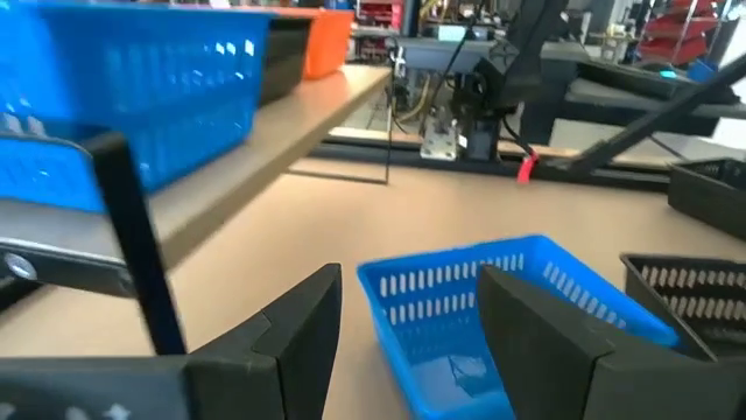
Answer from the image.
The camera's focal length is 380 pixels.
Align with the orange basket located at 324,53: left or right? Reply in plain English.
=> The side of the gripper that the orange basket located at 324,53 is on is the left.
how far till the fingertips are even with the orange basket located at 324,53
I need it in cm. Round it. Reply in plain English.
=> To be level with the orange basket located at 324,53, the gripper must still advance 29 cm.
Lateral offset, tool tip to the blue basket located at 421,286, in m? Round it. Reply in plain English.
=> The TCP must translate sideways to align with the blue basket located at 421,286, by 0.02 m right.
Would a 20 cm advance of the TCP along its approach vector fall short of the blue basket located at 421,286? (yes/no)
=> no
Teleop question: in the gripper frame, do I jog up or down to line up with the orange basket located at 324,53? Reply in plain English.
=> In the gripper's frame, the vertical direction toward the orange basket located at 324,53 is up.
